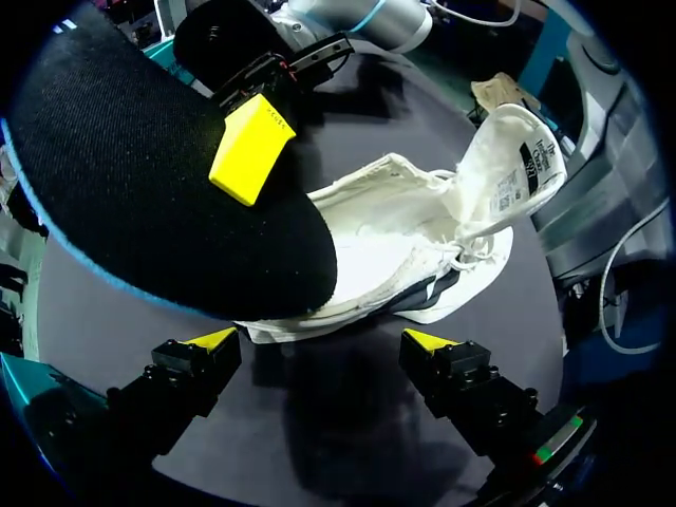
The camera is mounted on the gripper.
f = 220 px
Does the spot at pixel (447, 205) or the spot at pixel (493, 313) sit farther from the camera? spot at pixel (493, 313)
Need the farther of the spot at pixel (171, 363) and the spot at pixel (492, 163) from the camera. spot at pixel (492, 163)
I'm wondering how far the spot at pixel (274, 231) is from the spot at pixel (447, 205). In centimeters, please. A rough figure will do. Leave out the unit. 12
If I'm looking through this camera, how far away is the spot at pixel (274, 231), in centimeters? A rough figure will do. Leave out the unit. 9
i need the depth for the spot at pixel (231, 111)
In centimeters, please. A rough figure will do. Leave out the unit. 7
I'd like the distance from the camera to the spot at pixel (246, 74). In centimeters, please. A rough figure will do. Leave out the unit. 9
How far do you reckon the spot at pixel (492, 163) is from the spot at pixel (231, 111), in centimeters? A rough figure will do. Leave out the unit. 14
